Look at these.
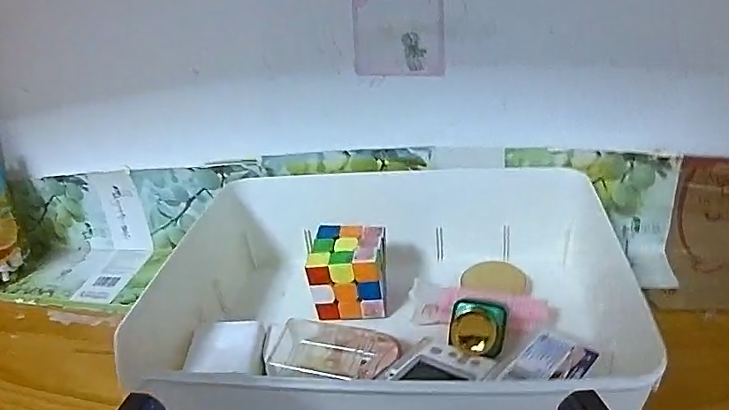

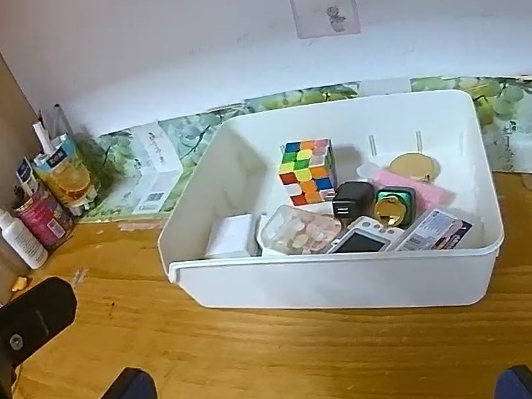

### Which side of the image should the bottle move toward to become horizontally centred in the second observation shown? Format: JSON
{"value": "right"}

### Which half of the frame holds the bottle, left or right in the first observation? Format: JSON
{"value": "right"}

